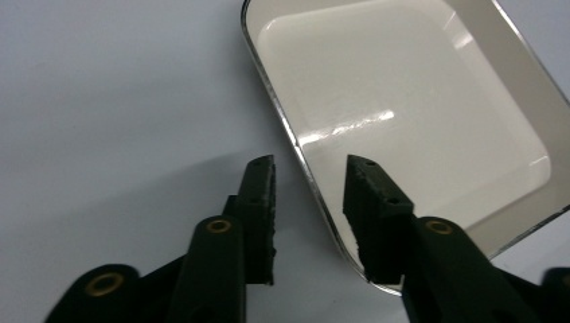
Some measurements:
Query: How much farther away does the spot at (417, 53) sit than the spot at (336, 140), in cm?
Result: 2.9
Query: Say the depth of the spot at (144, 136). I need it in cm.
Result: 12.7
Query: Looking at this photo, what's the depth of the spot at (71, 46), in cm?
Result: 13.2
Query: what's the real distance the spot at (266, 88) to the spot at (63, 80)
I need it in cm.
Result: 8.9
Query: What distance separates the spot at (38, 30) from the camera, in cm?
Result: 13.1
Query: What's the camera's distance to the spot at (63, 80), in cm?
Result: 12.7
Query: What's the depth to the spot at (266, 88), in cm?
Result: 13.3
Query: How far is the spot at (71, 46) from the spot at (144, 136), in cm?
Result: 5.5
